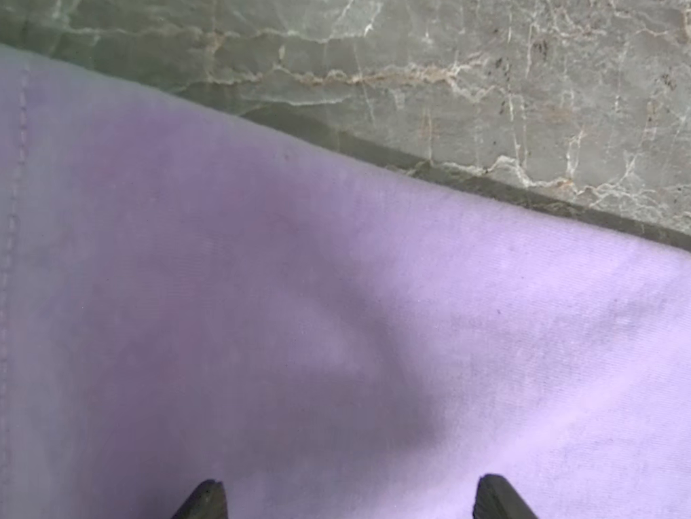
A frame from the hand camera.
[request] need to line the fingers up with the lavender cloth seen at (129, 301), which way, left or right? Answer in a sentence.
[reply] With respect to the fingers, the lavender cloth is located on the left.
[request] Homework: given the wrist camera view, must the robot's hand move up or down to point directly at the lavender cloth? Answer in a sentence.
[reply] In the wrist camera frame, the gripper points at the lavender cloth by going up.
[request] how far till the fingertips are even with the lavender cloth
Answer in a sentence.
[reply] The approach-axis offset between the TCP and the lavender cloth is 1.7 centimetres.
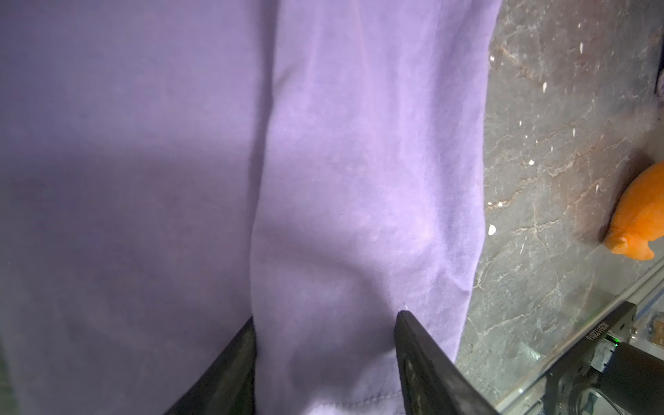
[request] need to line the fingers up with the lavender cloth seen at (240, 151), which way, left or right? Answer in a sentence.
[reply] With respect to the fingers, the lavender cloth is located on the left.
[request] Homework: given the wrist camera view, must the robot's hand move up or down to point directly at the lavender cloth? Answer in a sentence.
[reply] In the wrist camera frame, the gripper points at the lavender cloth by going up.
[request] how far till the fingertips are even with the lavender cloth
Answer in a sentence.
[reply] The approach-axis offset between the TCP and the lavender cloth is 1.8 centimetres.
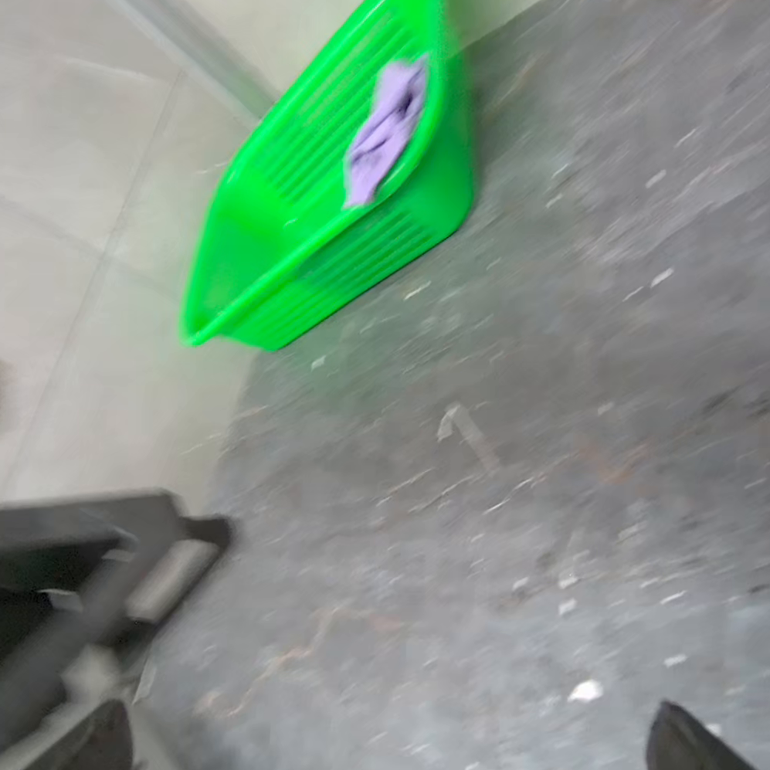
[request] need to line the fingers up with the green perforated basket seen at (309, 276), which way, left or right? Answer in a sentence.
[reply] With respect to the fingers, the green perforated basket is located on the left.
[request] Homework: given the wrist camera view, must the robot's hand move up or down to point directly at the lavender cloth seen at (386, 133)? Answer in a sentence.
[reply] In the wrist camera frame, the gripper points at the lavender cloth by going up.
[request] how far till the fingertips are even with the green perforated basket
Answer in a sentence.
[reply] The approach-axis offset between the TCP and the green perforated basket is 40.3 centimetres.
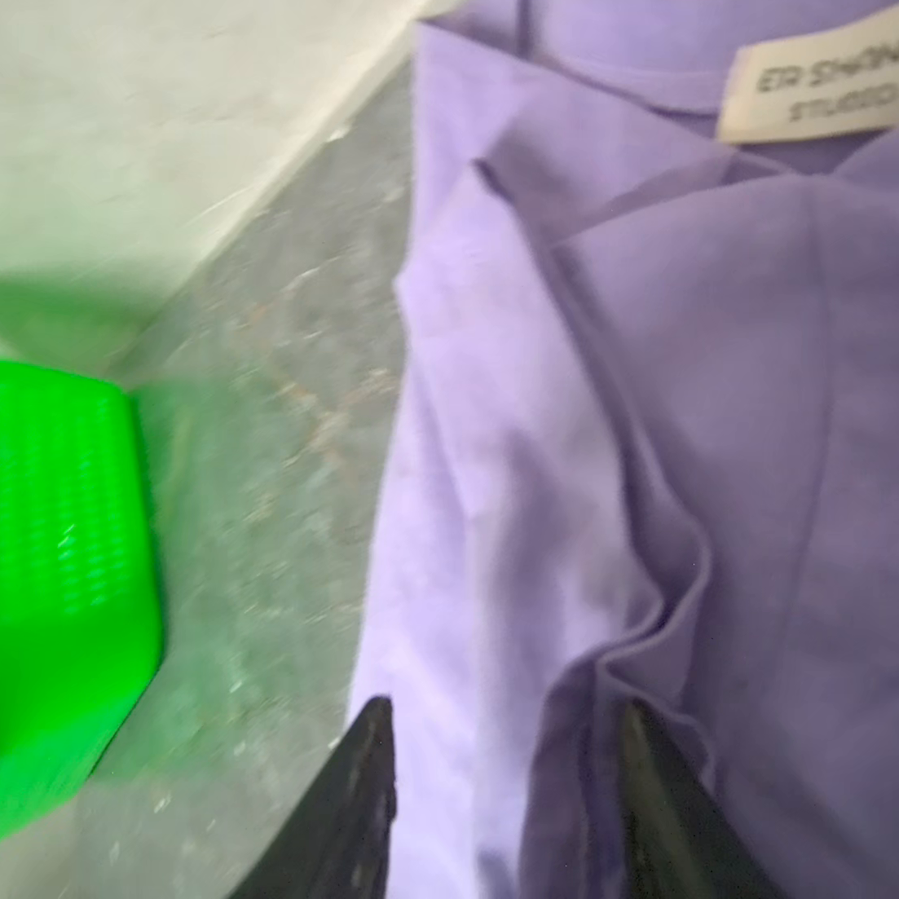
[request] need to line the fingers up with the green basket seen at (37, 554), which way, left or right? Answer in a sentence.
[reply] With respect to the fingers, the green basket is located on the left.
[request] how far till the fingertips are even with the green basket
Answer in a sentence.
[reply] The approach-axis offset between the TCP and the green basket is 16.4 centimetres.
